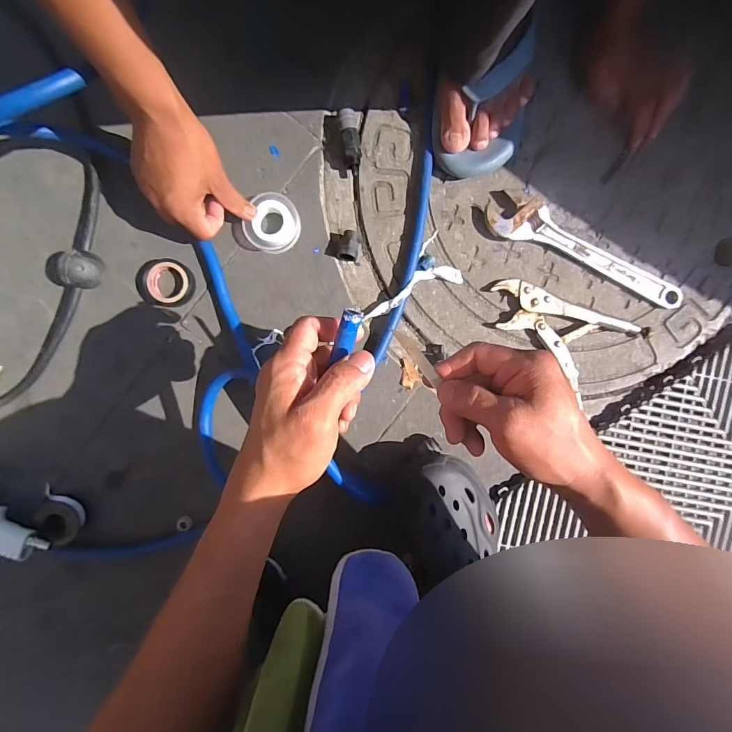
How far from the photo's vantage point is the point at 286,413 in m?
0.25

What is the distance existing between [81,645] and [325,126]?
777 mm

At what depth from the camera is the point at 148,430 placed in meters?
0.52

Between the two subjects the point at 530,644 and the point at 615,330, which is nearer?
the point at 530,644

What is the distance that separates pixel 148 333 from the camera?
0.51 m

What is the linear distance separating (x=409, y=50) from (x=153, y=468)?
0.64 m

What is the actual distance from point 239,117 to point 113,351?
13.71 inches

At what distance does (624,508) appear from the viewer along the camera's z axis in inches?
10.38

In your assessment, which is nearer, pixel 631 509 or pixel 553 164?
pixel 631 509

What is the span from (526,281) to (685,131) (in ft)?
1.03

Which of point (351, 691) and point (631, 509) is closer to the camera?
point (351, 691)

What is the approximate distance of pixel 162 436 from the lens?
20.36 inches

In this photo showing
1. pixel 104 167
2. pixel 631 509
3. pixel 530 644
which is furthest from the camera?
pixel 104 167

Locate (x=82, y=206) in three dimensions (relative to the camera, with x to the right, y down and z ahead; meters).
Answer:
(-0.364, -0.206, 0.503)

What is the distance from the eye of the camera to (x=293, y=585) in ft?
1.75

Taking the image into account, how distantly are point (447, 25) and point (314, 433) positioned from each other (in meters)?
0.53

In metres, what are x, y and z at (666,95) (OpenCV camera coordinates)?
(0.398, -0.358, 0.518)

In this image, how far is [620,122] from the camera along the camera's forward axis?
1.756 feet

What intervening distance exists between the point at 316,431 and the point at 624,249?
1.804 ft

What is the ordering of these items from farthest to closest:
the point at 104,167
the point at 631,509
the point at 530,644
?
the point at 104,167 → the point at 631,509 → the point at 530,644

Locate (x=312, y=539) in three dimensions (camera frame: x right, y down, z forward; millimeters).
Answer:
(-76, 249, 561)

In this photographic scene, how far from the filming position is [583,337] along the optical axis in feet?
1.82

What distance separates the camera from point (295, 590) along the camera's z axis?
53.3 centimetres
